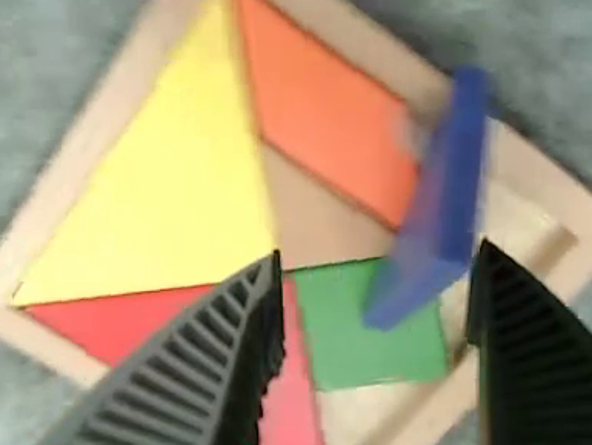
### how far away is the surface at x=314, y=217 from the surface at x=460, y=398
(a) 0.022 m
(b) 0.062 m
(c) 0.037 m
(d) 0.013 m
b

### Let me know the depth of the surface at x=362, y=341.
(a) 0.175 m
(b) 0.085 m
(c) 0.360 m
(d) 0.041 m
a

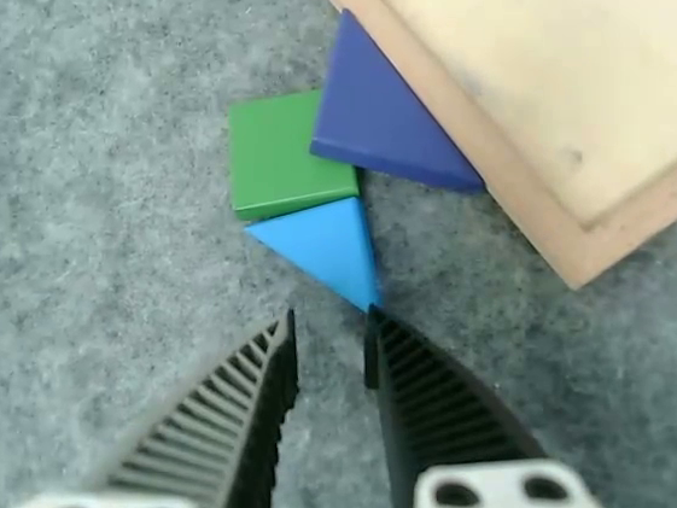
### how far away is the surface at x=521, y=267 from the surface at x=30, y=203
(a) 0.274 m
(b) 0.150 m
b

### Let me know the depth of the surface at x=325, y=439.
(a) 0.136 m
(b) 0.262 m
a

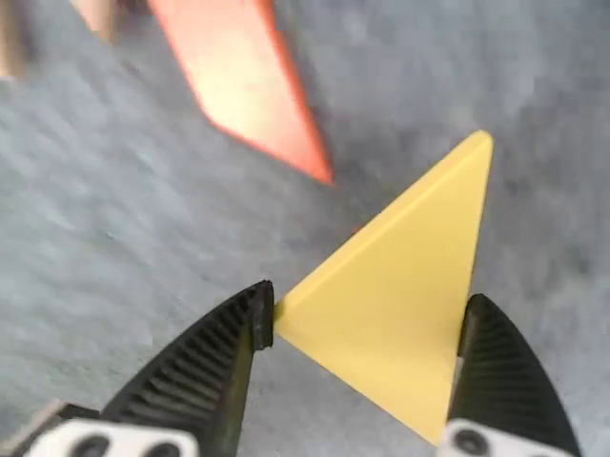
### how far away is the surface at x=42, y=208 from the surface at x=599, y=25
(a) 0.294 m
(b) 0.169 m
b

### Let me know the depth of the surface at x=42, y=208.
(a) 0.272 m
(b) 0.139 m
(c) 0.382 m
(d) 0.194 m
b

